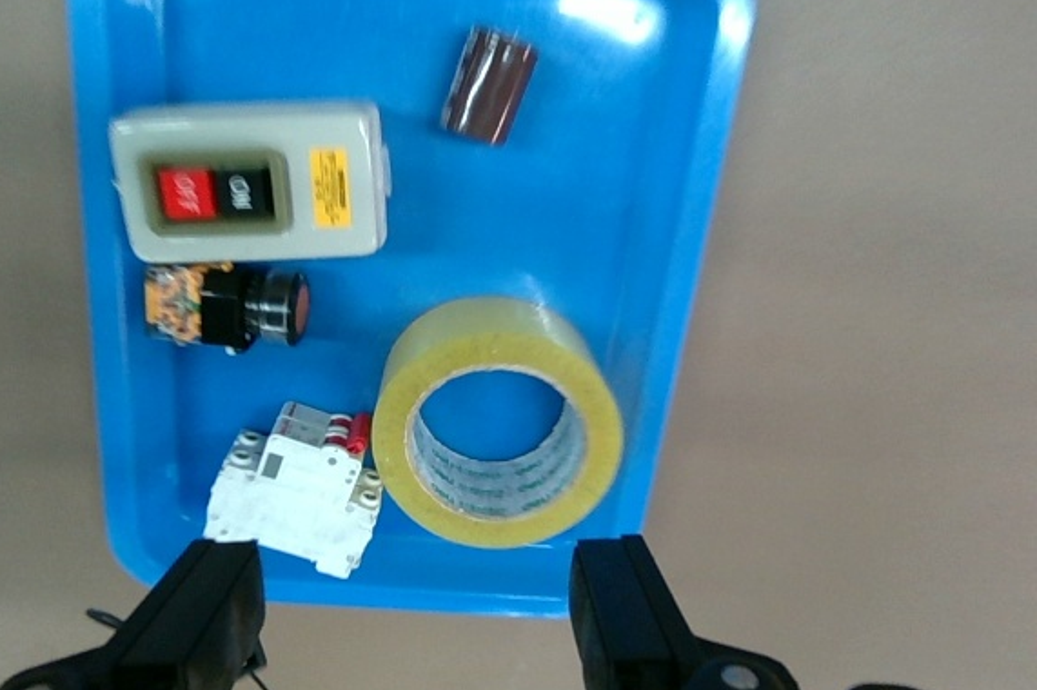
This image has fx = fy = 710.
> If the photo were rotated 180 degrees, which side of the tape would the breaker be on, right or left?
right
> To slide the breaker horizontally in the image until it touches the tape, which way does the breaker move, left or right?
right
